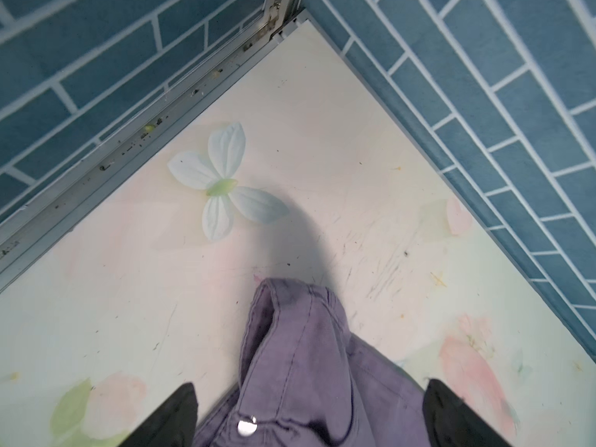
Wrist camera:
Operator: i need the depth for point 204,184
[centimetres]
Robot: 26.3
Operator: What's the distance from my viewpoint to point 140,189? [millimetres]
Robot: 245
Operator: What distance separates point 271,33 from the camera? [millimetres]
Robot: 347
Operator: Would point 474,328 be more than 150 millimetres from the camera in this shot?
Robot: yes
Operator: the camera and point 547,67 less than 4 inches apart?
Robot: no
